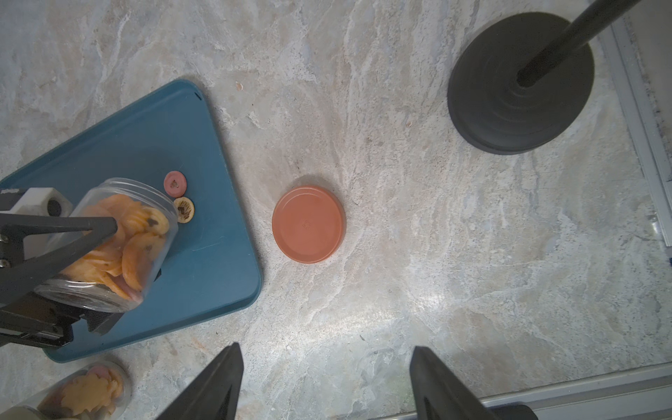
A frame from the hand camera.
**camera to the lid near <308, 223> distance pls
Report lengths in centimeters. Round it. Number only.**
26

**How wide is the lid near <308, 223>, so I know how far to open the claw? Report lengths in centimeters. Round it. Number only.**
8

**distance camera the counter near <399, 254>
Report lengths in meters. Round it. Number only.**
0.26

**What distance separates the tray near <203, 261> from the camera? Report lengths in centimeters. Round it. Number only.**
30

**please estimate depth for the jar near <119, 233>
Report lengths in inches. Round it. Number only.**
9

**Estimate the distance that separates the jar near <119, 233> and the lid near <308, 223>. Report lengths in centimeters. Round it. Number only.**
18

